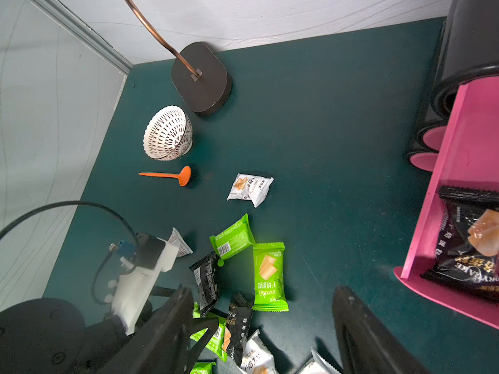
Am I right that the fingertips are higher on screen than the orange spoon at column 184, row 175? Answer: no
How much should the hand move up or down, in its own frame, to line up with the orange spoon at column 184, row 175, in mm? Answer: down 100mm
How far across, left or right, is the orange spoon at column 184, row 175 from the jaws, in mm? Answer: left 159mm
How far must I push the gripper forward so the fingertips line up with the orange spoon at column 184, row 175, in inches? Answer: approximately 13.5in
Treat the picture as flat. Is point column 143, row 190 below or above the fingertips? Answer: above
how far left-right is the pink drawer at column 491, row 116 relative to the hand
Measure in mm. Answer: right 197mm
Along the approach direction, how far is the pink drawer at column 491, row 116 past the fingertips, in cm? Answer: approximately 12.0cm
